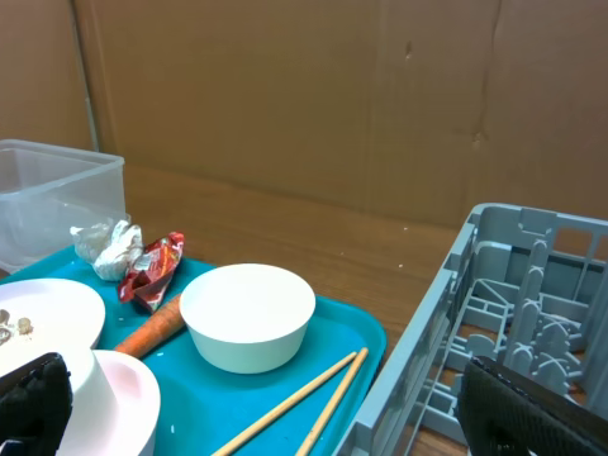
i need the depth for the surface at <588, 134>
Use centimetres. Roughly is fine. Digits only. 51
Depth reading at the cardboard wall at pixel <369, 88>? Use centimetres. Roughly is fine. Digits only. 61
Distance of the surface at <450, 236> from the lens? Use centimetres. Roughly is fine. Digits only. 61
Give the depth of the surface at <114, 194> relative to the camera. Use centimetres. Roughly is fine. Digits only. 57
What's the z-distance of the surface at <193, 360> from the camera? Use centimetres. Roughly is fine. Digits only. 35
Check: the surface at <461, 266> nearer than 70 centimetres to camera? yep
depth from camera for the surface at <568, 146>
Use centimetres. Roughly is fine. Digits only. 52
